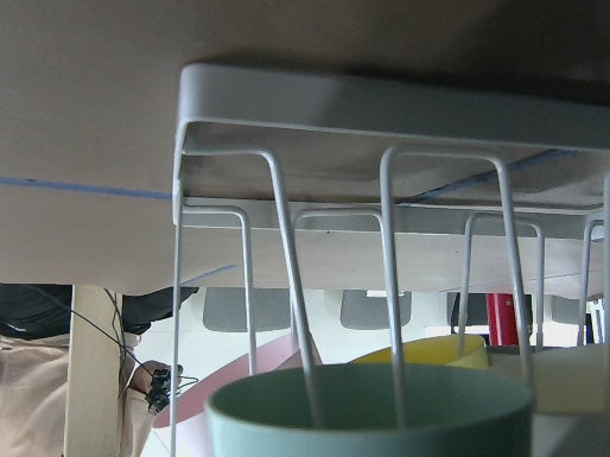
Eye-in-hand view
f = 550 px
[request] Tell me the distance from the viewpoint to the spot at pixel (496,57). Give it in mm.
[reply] 132 mm from the camera.
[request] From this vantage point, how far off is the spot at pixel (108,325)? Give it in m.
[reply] Looks like 1.196 m.
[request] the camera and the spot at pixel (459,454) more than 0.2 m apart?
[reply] No
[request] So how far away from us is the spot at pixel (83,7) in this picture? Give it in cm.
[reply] I'd say 11.2 cm.
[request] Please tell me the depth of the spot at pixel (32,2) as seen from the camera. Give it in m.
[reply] The depth is 0.110 m.
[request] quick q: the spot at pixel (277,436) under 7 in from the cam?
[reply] Yes
